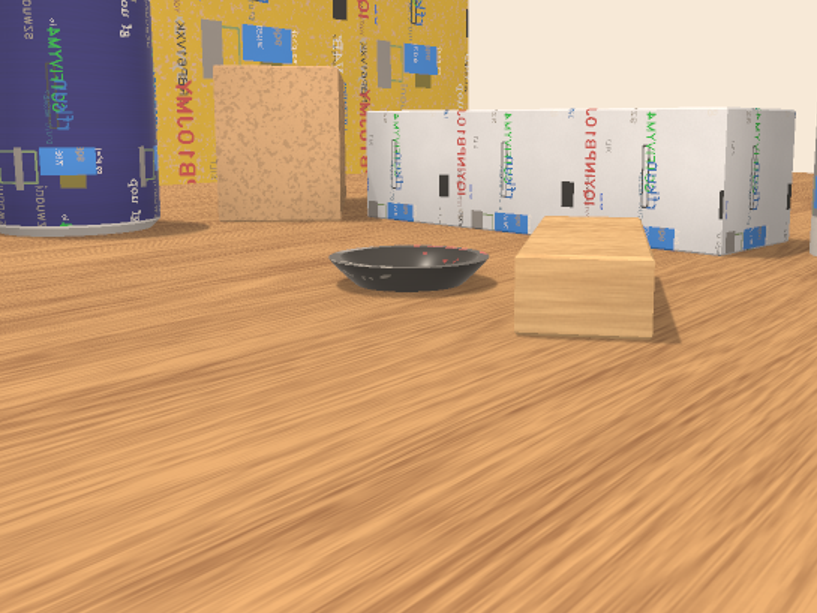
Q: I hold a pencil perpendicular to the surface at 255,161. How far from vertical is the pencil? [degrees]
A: 90
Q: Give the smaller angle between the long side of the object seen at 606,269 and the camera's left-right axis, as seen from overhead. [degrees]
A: 77
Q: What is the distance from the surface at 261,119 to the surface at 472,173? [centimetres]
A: 11
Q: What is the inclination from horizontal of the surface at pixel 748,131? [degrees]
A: 90
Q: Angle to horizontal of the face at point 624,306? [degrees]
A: 90
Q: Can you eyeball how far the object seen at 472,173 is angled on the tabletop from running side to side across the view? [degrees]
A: 47
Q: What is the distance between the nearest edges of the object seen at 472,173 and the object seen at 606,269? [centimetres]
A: 6
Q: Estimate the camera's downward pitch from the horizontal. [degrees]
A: 12
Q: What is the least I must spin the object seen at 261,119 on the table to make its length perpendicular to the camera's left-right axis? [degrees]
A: 3
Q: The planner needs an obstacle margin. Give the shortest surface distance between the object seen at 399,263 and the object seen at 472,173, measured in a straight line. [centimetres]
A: 10
